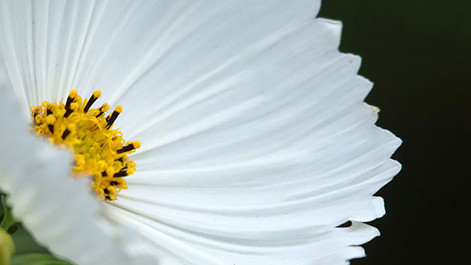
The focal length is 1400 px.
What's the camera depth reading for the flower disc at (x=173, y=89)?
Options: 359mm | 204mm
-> 204mm
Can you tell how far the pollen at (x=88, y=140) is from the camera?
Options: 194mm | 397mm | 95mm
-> 194mm
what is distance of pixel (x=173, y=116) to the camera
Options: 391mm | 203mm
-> 203mm
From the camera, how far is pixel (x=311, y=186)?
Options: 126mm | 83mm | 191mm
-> 191mm
